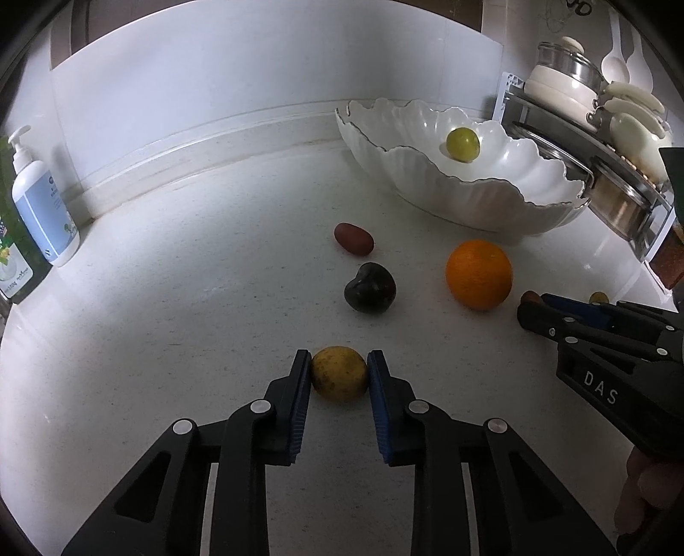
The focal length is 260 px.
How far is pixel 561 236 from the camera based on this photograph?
8.67 inches

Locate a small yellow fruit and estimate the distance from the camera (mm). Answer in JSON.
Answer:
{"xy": [339, 377], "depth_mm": 101}

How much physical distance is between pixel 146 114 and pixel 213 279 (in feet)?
0.853

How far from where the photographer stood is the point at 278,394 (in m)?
0.082

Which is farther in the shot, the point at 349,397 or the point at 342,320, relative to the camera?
the point at 342,320

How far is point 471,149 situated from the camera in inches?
10.78

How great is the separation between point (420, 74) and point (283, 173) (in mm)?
306

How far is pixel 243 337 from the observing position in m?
0.140

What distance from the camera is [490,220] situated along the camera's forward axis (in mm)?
164

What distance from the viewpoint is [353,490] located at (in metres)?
0.090

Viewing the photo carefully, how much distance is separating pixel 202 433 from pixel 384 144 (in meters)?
0.324

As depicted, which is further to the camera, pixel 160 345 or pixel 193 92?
pixel 193 92

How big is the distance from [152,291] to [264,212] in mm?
116

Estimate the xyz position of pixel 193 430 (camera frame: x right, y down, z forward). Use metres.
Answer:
(-0.042, 0.040, 0.059)

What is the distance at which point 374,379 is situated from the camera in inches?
3.67

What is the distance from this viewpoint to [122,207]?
0.246 meters

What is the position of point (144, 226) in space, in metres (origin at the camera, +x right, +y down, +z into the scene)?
(-0.202, -0.066, 0.213)

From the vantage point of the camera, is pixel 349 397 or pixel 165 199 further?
pixel 165 199
